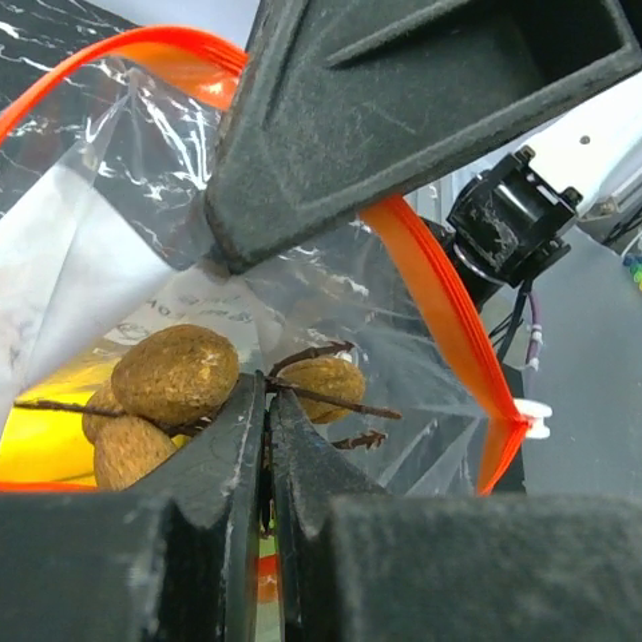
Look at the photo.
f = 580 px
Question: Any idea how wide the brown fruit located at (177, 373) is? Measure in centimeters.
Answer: 2.8 cm, roughly.

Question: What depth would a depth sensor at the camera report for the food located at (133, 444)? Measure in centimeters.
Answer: 12.5 cm.

